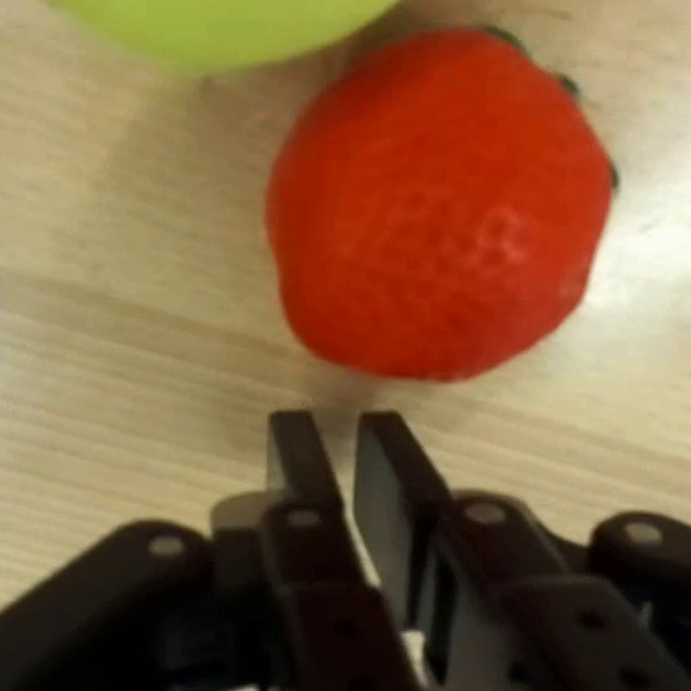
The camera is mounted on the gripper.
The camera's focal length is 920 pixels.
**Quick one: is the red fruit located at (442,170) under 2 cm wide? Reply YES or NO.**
NO.

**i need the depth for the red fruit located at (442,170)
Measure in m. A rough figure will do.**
0.11 m.

